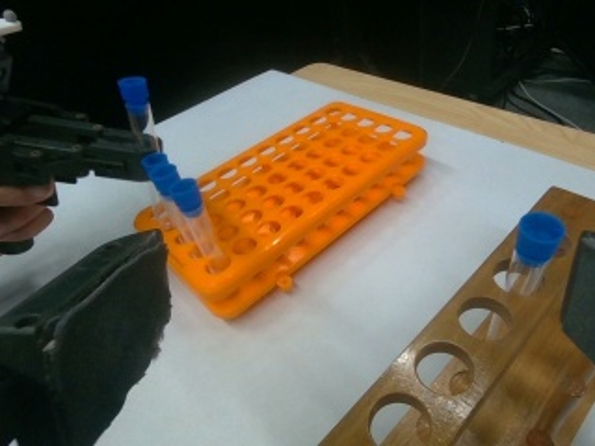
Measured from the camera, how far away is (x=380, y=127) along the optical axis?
424 millimetres

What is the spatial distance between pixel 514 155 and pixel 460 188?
7.7 centimetres

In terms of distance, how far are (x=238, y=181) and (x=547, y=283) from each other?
252 millimetres

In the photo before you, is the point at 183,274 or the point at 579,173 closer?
the point at 183,274

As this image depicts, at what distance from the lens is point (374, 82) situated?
607 millimetres

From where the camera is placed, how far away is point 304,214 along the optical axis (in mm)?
301

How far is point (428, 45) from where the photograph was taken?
1491 mm

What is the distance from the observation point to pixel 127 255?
0.077 m

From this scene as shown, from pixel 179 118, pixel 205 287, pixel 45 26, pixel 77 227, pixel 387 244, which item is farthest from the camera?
pixel 45 26

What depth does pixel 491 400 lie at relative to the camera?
209 mm

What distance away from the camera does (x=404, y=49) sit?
154.8 cm

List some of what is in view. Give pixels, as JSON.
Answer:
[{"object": "wooden rack", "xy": [449, 363]}]

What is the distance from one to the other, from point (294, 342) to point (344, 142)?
0.186m

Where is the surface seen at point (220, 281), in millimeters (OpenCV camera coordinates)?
(-50, 38, 268)

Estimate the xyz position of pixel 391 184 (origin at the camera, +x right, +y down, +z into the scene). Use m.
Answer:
(0.084, -0.034, 0.354)

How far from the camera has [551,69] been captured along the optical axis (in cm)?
182.4

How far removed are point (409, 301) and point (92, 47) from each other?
1.004 m

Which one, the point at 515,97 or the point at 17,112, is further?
the point at 515,97
